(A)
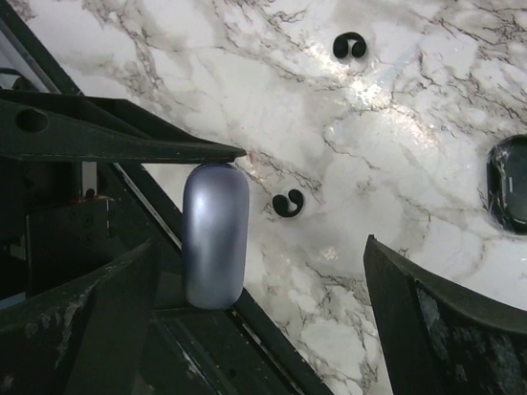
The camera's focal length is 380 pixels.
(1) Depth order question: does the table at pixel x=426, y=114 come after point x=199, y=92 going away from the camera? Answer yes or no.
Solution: No.
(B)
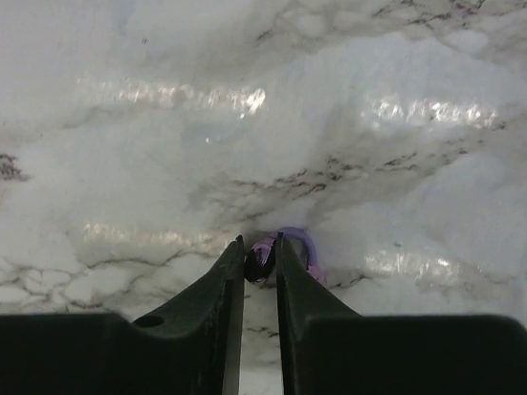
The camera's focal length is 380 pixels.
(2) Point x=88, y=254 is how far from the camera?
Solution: 16.8 cm.
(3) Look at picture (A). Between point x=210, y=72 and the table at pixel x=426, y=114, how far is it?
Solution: 20.3 cm.
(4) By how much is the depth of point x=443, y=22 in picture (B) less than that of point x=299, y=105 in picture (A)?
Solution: 20.0 cm.
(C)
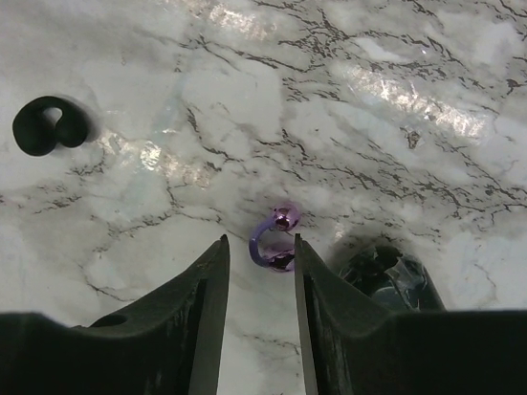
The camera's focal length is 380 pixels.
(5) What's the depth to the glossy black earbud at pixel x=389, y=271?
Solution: 14.8 cm.
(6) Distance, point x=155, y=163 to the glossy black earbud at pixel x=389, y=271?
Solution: 10.7 cm.
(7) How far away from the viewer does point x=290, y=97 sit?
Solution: 15.1 cm.
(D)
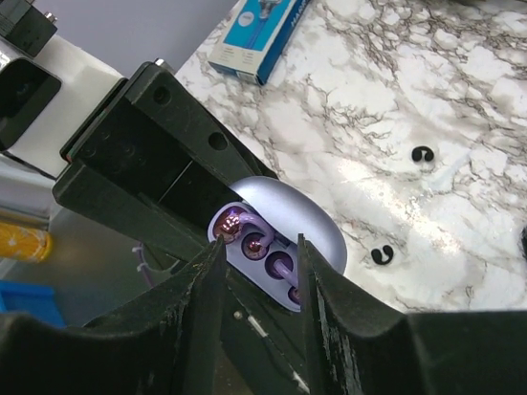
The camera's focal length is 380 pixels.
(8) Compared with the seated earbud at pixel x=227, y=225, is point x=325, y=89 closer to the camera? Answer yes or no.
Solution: No.
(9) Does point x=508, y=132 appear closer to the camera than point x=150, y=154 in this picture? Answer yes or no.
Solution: No.
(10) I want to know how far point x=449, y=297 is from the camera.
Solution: 41.5 cm.
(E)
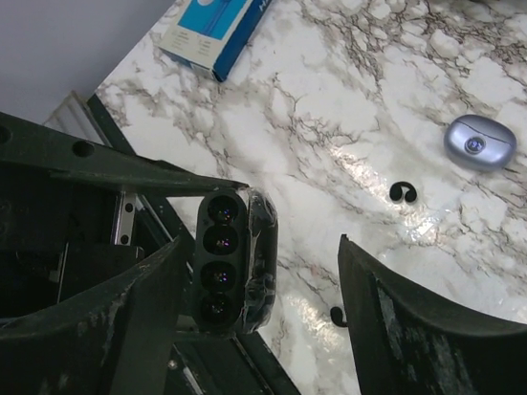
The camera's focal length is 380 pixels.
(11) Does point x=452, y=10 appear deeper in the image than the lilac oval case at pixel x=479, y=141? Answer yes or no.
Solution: Yes.
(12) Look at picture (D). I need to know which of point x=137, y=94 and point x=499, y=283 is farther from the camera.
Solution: Point x=499, y=283.
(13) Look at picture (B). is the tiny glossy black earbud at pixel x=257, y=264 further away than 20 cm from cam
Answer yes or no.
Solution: No.
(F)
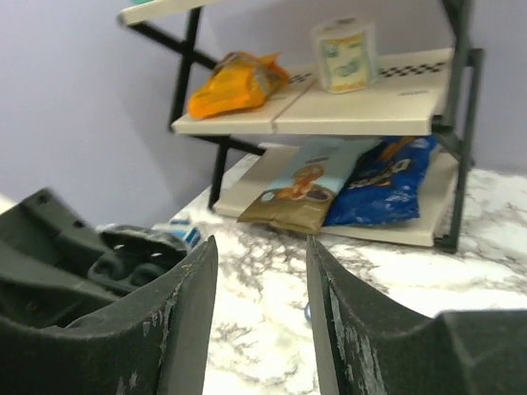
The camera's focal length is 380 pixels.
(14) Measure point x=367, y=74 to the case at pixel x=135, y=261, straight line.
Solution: 48.3 cm.
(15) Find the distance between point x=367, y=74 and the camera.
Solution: 57.8 cm.
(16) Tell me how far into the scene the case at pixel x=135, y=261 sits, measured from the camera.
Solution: 22.4 cm.
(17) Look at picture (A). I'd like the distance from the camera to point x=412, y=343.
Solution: 9.8 cm.
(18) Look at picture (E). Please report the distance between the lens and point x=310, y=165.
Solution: 43.5 cm.
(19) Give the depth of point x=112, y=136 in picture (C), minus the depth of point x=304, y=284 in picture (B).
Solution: 6.1 cm.
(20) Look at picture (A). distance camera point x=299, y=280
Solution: 32.3 cm.
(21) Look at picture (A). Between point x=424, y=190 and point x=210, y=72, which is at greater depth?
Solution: Point x=210, y=72.
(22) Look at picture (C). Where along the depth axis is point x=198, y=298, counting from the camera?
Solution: 9.4 cm.
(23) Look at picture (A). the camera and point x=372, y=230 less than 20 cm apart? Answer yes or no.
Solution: No.
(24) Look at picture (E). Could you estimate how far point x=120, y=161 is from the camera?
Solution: 18.4 cm.
